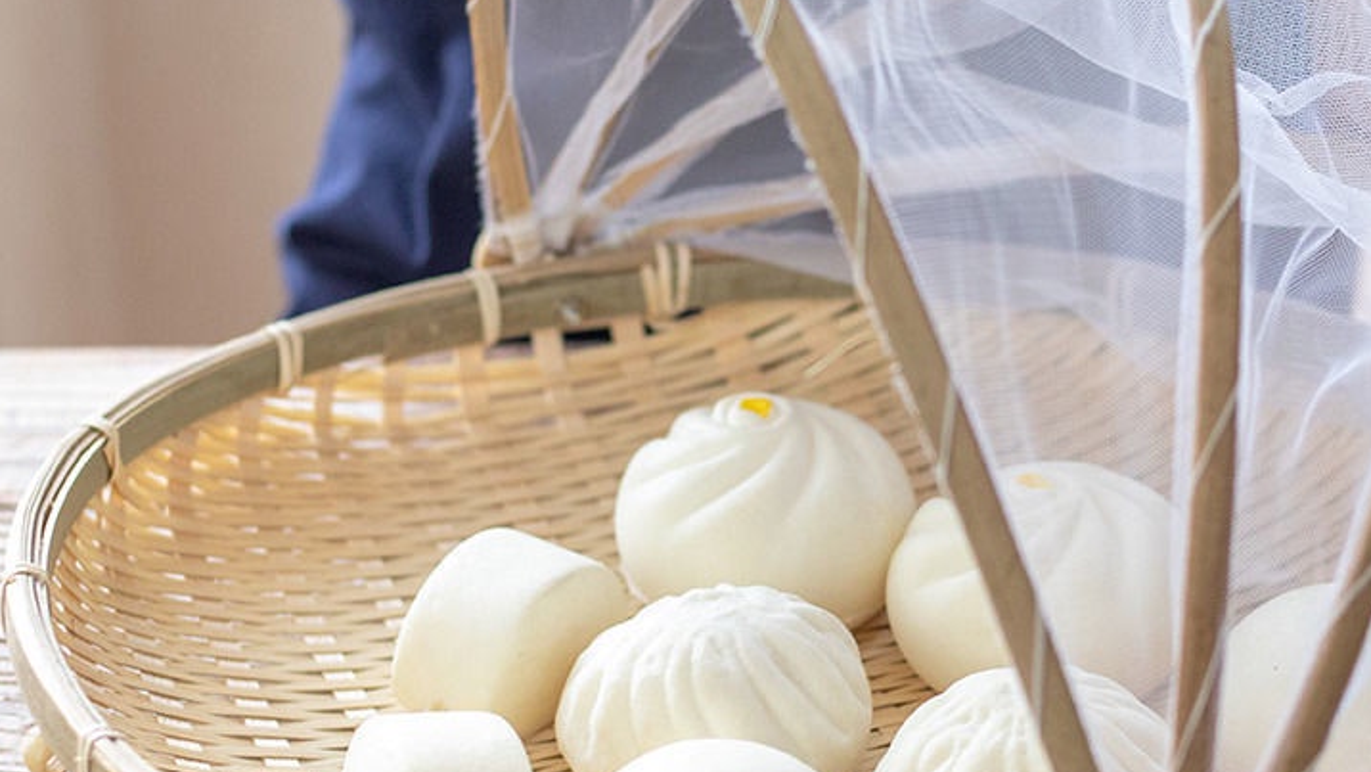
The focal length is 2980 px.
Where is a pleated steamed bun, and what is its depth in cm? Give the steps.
Location: (717, 682)
Edge pixels: (563, 694), (866, 671)
Size in the image = sqrt((866 - 563)**2 + (694 - 671)**2) = 304 px
Real size ~ 7.7 cm
Depth = focal length * real size / size in the image = 2980 * 7.7 / 304 = 75.5 cm
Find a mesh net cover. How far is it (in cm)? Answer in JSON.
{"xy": [1111, 272], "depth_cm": 70.3}
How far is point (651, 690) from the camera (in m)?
0.75
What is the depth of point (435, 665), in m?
0.78
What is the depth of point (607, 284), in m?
0.93
